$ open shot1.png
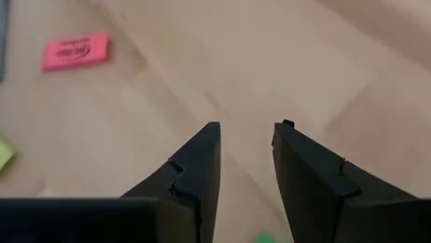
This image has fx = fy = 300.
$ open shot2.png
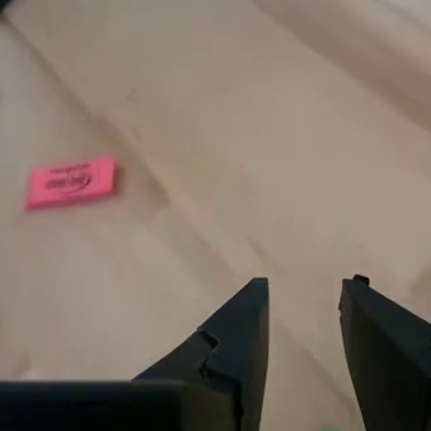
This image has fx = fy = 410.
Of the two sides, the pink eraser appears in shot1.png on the left.
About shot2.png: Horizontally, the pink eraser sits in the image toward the left.
